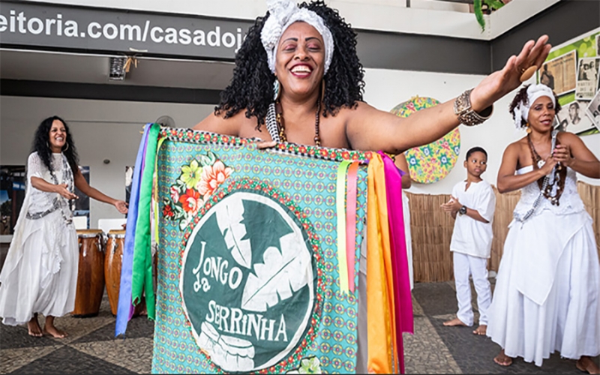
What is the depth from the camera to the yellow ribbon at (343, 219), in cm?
143.1
